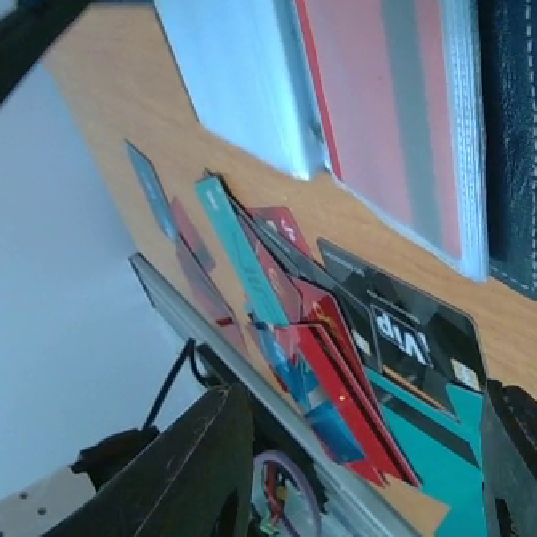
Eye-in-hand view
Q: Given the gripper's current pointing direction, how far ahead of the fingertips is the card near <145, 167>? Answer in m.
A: 0.333 meters
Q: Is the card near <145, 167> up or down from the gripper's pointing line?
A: down
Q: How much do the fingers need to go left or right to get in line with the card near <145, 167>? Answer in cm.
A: 15.6 centimeters left
